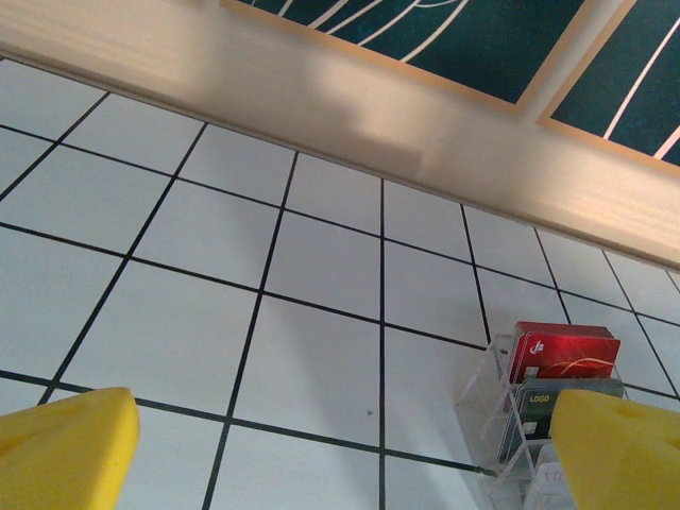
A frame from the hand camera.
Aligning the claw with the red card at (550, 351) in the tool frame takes 140 mm right and 107 mm down.
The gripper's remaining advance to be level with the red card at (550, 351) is 153 mm.
